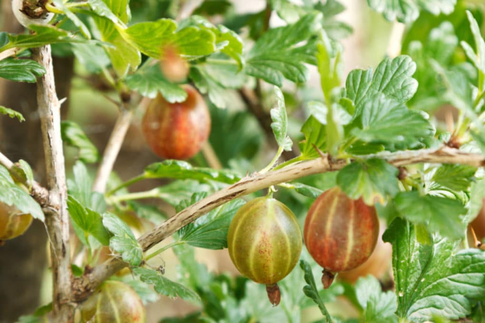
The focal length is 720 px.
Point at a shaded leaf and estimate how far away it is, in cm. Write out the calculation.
Position in the image: (122, 240)
Edges: (105, 213), (139, 264)
Apparent span = √((139 - 105)² + (264 - 213)²) = 61 px
Physical span ≈ 1.5 cm
Distance = focal length · physical span / apparent span = 720 · 1.5 / 61 = 17.7 cm
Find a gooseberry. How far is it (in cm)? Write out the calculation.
Position in the image: (265, 242)
Edges: (259, 198), (273, 304)
Apparent span = √((273 - 259)² + (304 - 198)²) = 107 px
Physical span ≈ 2.6 cm
Distance = focal length · physical span / apparent span = 720 · 2.6 / 107 = 17.5 cm
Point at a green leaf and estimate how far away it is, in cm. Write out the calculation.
Position in the image: (188, 172)
Edges: (145, 168), (239, 177)
Apparent span = √((239 - 145)² + (177 - 168)²) = 94 px
Physical span ≈ 2.8 cm
Distance = focal length · physical span / apparent span = 720 · 2.8 / 94 = 21.4 cm
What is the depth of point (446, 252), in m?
0.19
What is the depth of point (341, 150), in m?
0.17
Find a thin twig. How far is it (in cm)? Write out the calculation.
Position in the image: (115, 147)
Edges: (94, 190), (144, 97)
Apparent span = √((144 - 94)² + (190 - 97)²) = 106 px
Physical span ≈ 3.5 cm
Distance = focal length · physical span / apparent span = 720 · 3.5 / 106 = 23.8 cm
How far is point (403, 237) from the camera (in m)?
0.19
